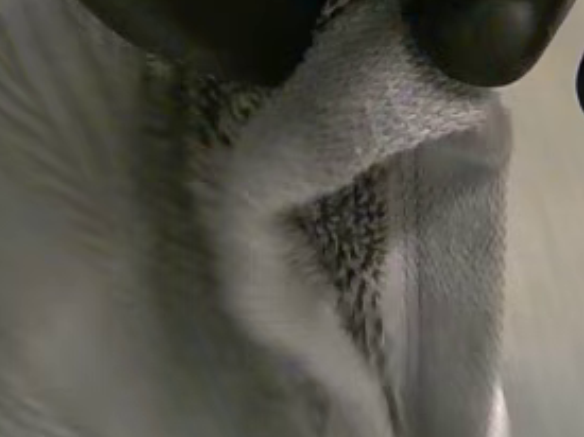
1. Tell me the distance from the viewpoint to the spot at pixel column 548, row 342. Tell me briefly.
Looks like 24.8 inches.
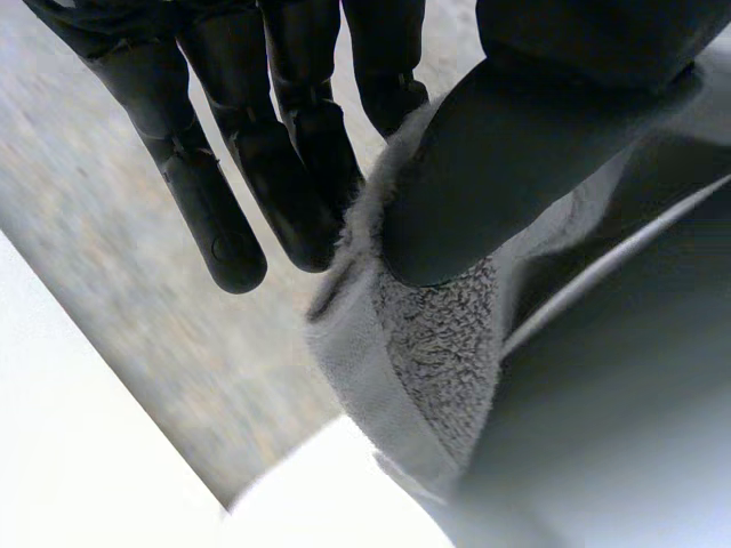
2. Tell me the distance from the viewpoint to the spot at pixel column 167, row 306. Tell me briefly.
Looks like 23.6 inches.
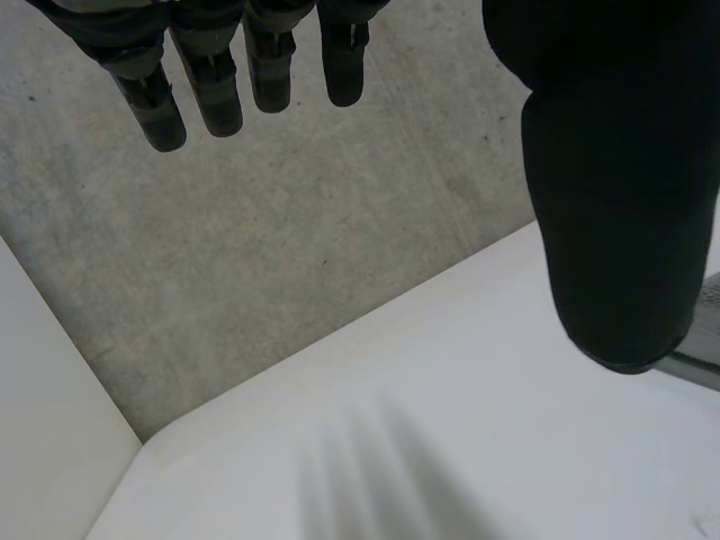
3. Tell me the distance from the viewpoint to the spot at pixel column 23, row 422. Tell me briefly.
Looks like 17.7 inches.
